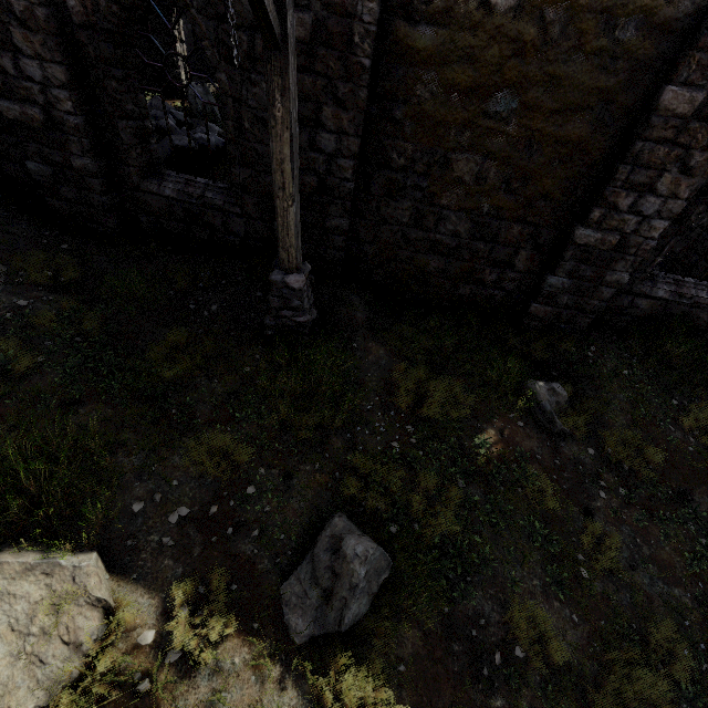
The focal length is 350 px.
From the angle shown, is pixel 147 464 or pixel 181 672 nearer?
pixel 181 672

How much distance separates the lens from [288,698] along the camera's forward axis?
3107 mm

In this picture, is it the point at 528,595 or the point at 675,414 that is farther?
the point at 675,414

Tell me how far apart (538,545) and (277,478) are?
3620 mm

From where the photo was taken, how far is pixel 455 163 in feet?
19.6

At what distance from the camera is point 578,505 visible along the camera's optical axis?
5426 millimetres

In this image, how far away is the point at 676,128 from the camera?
5.00m

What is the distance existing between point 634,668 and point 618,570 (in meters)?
1.03

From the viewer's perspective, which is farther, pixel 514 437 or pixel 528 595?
pixel 514 437

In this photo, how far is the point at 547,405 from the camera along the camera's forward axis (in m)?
6.35

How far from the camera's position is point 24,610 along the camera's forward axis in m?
2.80

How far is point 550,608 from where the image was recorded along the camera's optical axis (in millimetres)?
4320

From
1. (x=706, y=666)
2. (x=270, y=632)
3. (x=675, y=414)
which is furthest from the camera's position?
(x=675, y=414)

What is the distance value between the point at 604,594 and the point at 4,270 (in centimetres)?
1006

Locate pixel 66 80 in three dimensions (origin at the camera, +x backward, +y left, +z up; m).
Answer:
(-5.57, 4.52, 4.31)

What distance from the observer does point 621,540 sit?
5.01m

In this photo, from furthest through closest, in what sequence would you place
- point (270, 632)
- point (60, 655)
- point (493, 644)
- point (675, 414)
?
1. point (675, 414)
2. point (493, 644)
3. point (270, 632)
4. point (60, 655)

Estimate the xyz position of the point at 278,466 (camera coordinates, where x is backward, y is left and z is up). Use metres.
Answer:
(-4.85, 1.04, -1.54)

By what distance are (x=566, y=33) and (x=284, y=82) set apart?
3.92 meters

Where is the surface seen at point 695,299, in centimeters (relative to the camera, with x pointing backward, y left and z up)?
(-706, -681, 109)

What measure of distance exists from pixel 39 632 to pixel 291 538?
89.0 inches

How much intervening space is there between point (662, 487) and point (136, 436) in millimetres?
7797

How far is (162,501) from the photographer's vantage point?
13.0 ft
